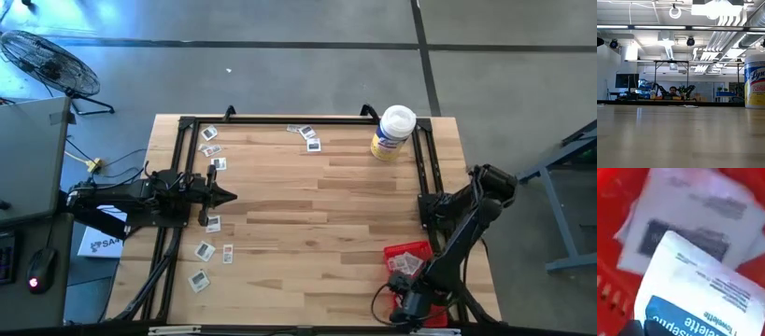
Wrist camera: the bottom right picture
<question>Straight-line distance, point (x=656, y=173) to the white packet at pixel (x=705, y=313)? No need to be exact. Tell me briefly.</question>
<answer>About 57 mm apart.</answer>
<question>Tell me how far into the scene point (x=664, y=220) sits, measured from the camera. No need to be exact. Tell me briefly.</question>
<answer>Depth: 139 mm.</answer>
<question>Estimate the distance between the camera and the white packet at pixel (x=705, y=313). No need to be exact. Tell me briefly.</question>
<answer>Estimated at 125 mm.</answer>
<question>Depth to point (x=644, y=203), please. No need to be exact. Tell me briefly.</question>
<answer>Roughly 134 mm from the viewpoint.</answer>
<question>depth from camera for point (x=645, y=168)
No need to be exact. Tell me briefly.</question>
<answer>Roughly 135 mm from the viewpoint.</answer>
